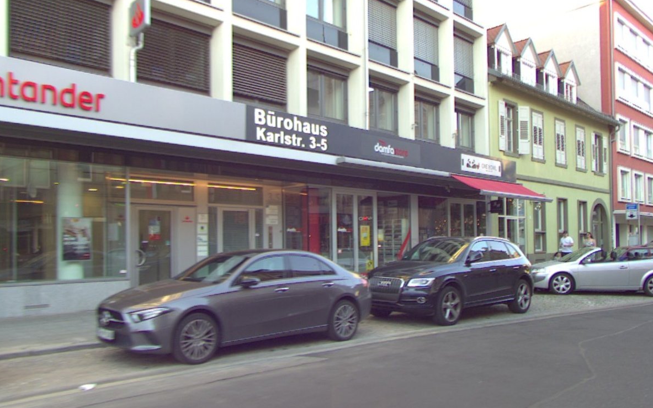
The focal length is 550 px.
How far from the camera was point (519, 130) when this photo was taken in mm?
25064

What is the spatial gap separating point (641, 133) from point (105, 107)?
36.4m

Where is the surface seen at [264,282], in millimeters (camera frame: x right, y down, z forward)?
(-893, 1085, 7763)

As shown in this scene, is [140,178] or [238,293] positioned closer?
[238,293]

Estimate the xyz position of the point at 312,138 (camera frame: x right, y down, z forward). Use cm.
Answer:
(-39, -159, 1413)

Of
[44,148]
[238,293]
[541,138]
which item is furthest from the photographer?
[541,138]

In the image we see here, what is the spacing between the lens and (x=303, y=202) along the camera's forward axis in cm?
1645

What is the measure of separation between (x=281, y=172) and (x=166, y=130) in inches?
168

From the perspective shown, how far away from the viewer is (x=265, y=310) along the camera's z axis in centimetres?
766

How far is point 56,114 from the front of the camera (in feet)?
34.5

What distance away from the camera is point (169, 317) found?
6692mm

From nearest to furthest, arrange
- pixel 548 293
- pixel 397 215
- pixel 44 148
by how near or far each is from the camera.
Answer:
pixel 44 148, pixel 548 293, pixel 397 215

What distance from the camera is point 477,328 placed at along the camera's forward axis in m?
9.93

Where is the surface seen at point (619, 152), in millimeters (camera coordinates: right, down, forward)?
(16994, -2845, 33695)

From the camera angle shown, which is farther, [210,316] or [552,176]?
[552,176]

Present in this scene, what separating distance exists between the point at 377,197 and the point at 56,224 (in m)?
9.84

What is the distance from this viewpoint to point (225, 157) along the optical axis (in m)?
13.4

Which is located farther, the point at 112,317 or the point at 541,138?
the point at 541,138

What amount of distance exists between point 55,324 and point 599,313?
1075 cm

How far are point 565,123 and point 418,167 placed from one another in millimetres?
15181

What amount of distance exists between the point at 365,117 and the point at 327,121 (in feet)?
10.3

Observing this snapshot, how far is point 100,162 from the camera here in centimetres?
1111

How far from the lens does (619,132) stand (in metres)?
33.7
